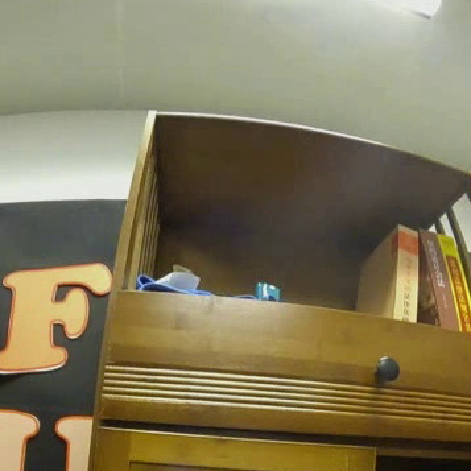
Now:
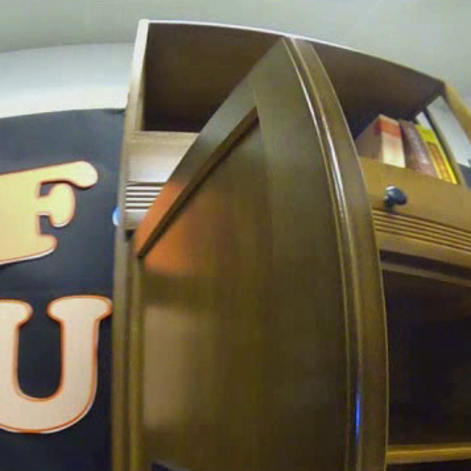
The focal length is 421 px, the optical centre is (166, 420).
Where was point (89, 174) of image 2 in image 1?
[104, 280]
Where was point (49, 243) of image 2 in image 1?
[61, 355]
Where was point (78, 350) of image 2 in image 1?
[80, 469]
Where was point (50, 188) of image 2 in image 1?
[67, 292]
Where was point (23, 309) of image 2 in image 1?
[32, 422]
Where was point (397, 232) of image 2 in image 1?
[386, 412]
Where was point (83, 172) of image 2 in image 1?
[99, 276]
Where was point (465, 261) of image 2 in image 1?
[455, 433]
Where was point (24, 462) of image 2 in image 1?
out of view
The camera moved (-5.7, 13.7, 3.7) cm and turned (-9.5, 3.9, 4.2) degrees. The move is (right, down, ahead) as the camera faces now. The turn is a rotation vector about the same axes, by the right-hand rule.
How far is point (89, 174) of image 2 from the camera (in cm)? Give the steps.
In image 1: (104, 280)
Lens distortion: too large to triangulate
Estimated depth ≈ 82.7 cm
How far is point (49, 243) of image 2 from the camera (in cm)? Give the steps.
In image 1: (61, 355)
Lens distortion: too large to triangulate
Estimated depth ≈ 81.3 cm
